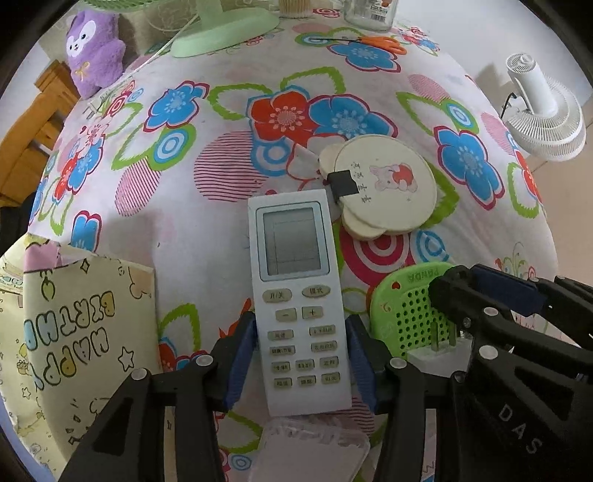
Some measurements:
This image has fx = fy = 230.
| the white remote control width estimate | 4 centimetres |
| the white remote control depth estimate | 11 centimetres |
